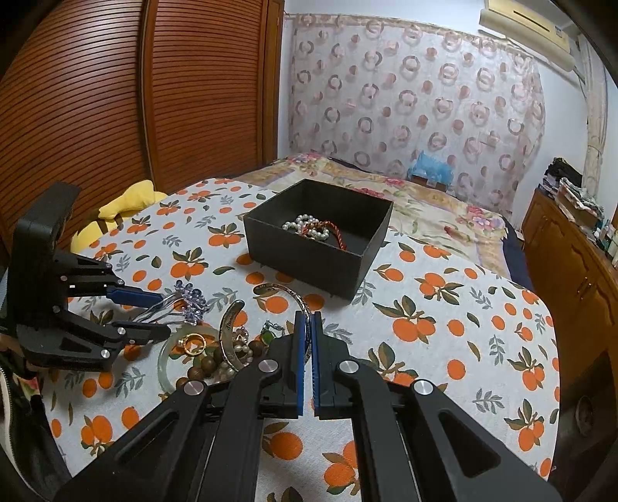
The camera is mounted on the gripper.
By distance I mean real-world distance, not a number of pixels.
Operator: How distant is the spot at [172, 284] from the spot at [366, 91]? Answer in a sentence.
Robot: I'd say 2.09 m.
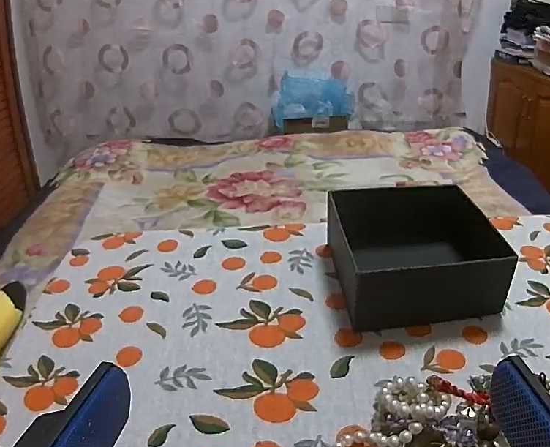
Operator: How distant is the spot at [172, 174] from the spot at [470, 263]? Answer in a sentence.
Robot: I'd say 1.18 m.
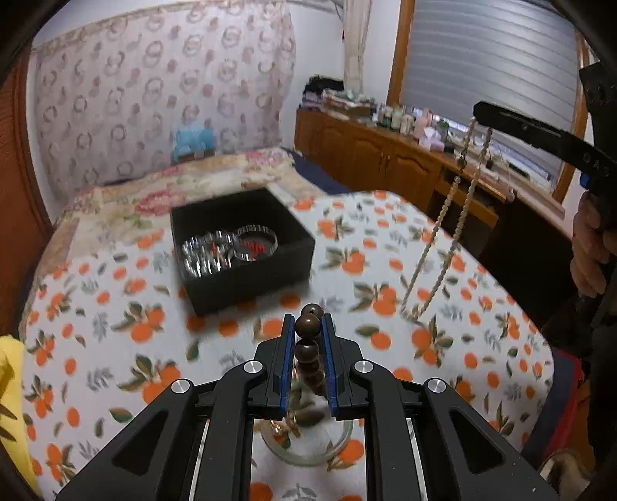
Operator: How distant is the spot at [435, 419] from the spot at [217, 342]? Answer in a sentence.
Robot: I'd say 0.19 m.
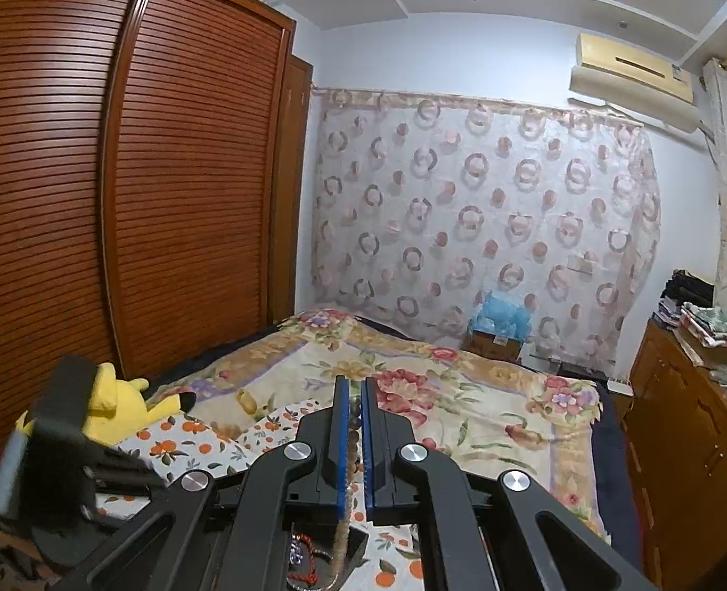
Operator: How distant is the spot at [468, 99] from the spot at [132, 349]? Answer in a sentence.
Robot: I'd say 2.11 m.
